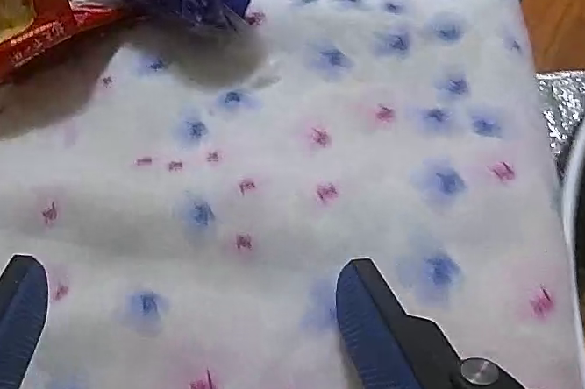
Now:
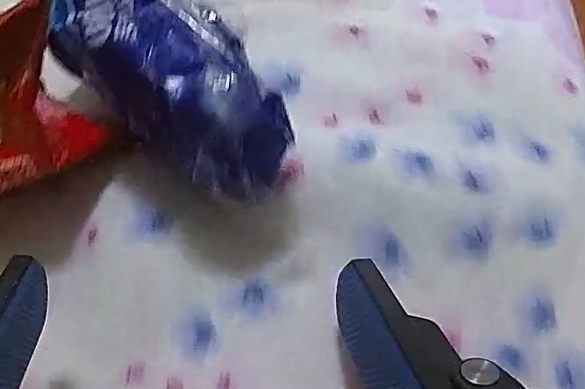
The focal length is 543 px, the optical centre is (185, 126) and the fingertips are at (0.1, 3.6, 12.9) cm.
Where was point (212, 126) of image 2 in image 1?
out of view
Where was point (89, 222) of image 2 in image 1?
[104, 74]
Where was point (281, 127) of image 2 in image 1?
out of view
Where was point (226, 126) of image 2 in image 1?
out of view
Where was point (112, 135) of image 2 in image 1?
[119, 15]
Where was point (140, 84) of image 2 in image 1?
out of view
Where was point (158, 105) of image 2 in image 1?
out of view
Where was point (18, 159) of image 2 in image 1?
[49, 24]
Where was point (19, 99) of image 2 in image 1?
out of view
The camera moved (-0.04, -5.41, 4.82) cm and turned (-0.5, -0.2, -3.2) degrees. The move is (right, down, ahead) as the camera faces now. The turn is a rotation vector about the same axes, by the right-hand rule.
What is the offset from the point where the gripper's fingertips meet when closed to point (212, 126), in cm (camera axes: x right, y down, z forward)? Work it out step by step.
Match in image 1: out of view, so can't triangulate
Depth ≈ 13.3 cm
Right of the camera = (x - centre x) × depth / focal length = (212 - 185) × 13.3 / 543 = 0.7 cm
Down from the camera = (y - centre y) × depth / focal length = (126 - 126) × 13.3 / 543 = 0.0 cm
Offset = (right, down, depth) - fingertips = (0.7, 0.0, 13.3) - (0.1, 3.6, 12.9) = (0.6, -3.6, 0.4) cm
Between the fingers? no
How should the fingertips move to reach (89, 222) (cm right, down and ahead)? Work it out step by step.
Match in image 1: (104, 74)
Lens distortion: small
Corrected for the turn = (104, 74) rotated by (0.5, 0.2, 3.2) degrees = (109, 65)
Disparity in y = 65 - 222 = -157 px
Pixels from centre = 65 - 126 = -61 px
Depth = (focal length × move down - pixels from centre × move ahead) / disparity = (543 × (-5.41) - (-61) × 4.82) / (-157) = (-2937.63 - (-294.02)) / (-157) = -2643.61 / (-157) = 16.8 cm
Right of the camera = (x - centre x) × depth / focal length = (89 - 185) × 16.8 / 543 = -3.0 cm
Down from the camera = (y - centre y) × depth / focal length = (222 - 126) × 16.8 / 543 = 3.0 cm
Offset = (right, down, depth) - fingertips = (-3.0, 3.0, 16.8) - (0.1, 3.6, 12.9) = (-3.1, -0.6, 3.9) cm
Between the fingers? no
